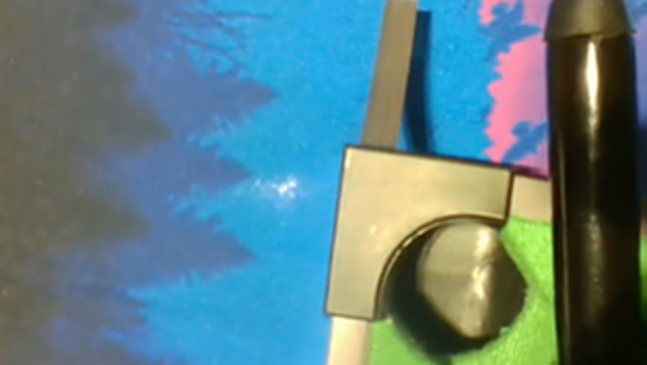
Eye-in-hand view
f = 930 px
Prompt: So how far is the surface at (429, 314) from the surface at (308, 306) (cm)?
Response: Approximately 4.4 centimeters.

Prompt: i need the depth for the surface at (429, 314)
(in cm)
Response: 25.4 centimeters or so.

Prompt: What is the depth value of the surface at (390, 357) (cm)?
Response: Looks like 21.1 centimeters.

Prompt: I'm wondering how far the surface at (178, 304) is from the surface at (460, 349). (in cm)
Response: Roughly 9.7 centimeters.

Prompt: I'm wondering how far the surface at (388, 120) is from the surface at (390, 357). (in cm)
Response: Approximately 6.1 centimeters.

Prompt: Which of these two is further from the camera: the surface at (178, 304), the surface at (388, 120)?
Response: The surface at (178, 304), by depth.

